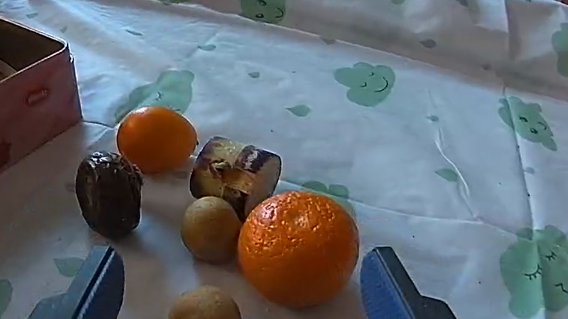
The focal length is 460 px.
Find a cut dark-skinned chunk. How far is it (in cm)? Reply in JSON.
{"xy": [235, 177], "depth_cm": 19.7}
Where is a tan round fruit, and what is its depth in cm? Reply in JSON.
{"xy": [210, 230], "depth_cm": 18.1}
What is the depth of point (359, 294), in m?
0.176
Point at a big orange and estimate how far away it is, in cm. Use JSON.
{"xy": [299, 248], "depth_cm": 15.8}
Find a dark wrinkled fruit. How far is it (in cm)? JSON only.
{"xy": [109, 192], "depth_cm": 18.3}
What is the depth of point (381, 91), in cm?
31.2
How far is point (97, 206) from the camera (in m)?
0.185
